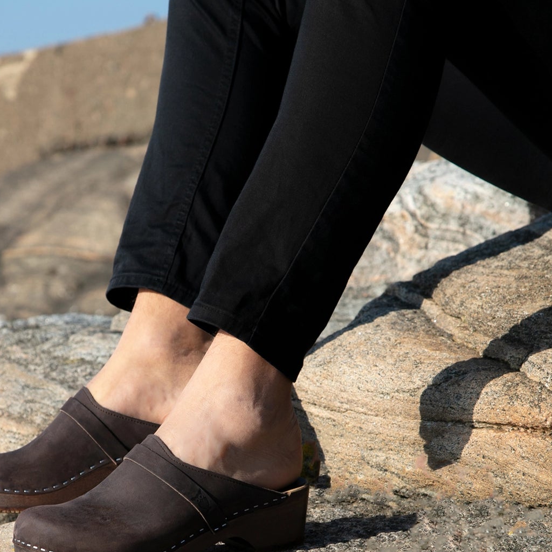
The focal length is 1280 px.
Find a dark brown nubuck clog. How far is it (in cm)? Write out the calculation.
Pixel: (156, 520)
Endpoints: (14, 542), (306, 498)
Size in pixels = √((306 - 14)² + (542 - 498)²) = 295 px
Real size ≈ 26.0 cm
Distance = focal length × real size / size in pixels = 1280 × 26.0 / 295 = 112.8 cm
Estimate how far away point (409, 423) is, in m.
1.368
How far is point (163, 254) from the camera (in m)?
1.286
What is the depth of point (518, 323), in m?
1.401
